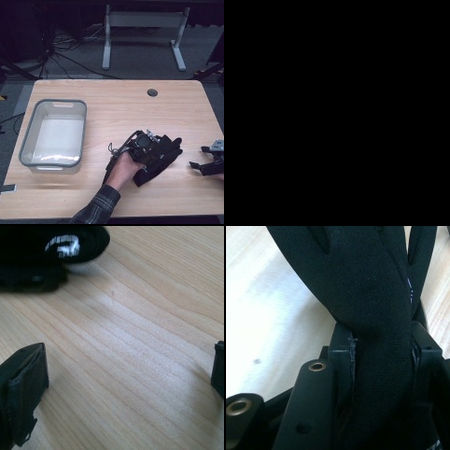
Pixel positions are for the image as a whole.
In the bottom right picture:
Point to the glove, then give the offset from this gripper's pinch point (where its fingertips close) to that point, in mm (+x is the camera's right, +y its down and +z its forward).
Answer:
[359, 272], offset (-14, -34, -26)

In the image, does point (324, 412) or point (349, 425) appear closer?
point (324, 412)

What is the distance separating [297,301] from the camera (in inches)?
6.21

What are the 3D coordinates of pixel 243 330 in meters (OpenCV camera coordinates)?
(-0.065, -0.006, 0.149)

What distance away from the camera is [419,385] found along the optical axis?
0.083 m

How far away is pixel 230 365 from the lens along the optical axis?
0.463 feet

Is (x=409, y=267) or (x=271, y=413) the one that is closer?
(x=271, y=413)

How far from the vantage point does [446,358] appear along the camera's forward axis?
0.492 feet

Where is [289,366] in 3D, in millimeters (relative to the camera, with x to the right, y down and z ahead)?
(-33, 19, 143)

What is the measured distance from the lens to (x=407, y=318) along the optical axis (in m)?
0.087

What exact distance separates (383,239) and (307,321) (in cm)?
8.6

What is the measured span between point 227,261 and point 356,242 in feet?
0.412

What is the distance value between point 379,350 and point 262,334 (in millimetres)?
93

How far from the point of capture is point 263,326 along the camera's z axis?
0.493 feet

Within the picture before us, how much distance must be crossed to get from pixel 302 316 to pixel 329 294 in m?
0.066

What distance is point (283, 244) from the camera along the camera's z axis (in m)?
0.088

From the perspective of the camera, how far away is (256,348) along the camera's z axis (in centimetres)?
14.5
